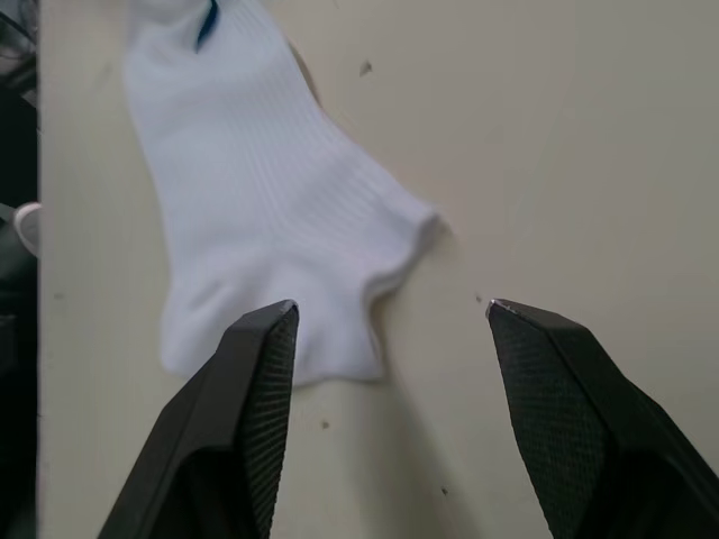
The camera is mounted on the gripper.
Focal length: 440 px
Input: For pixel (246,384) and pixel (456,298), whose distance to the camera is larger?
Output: pixel (456,298)
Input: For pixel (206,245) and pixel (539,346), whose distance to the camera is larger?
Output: pixel (206,245)
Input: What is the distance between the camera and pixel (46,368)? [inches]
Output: about 6.7 inches
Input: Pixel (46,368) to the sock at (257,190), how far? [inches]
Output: about 4.2 inches
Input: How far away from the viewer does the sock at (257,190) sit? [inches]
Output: about 6.5 inches
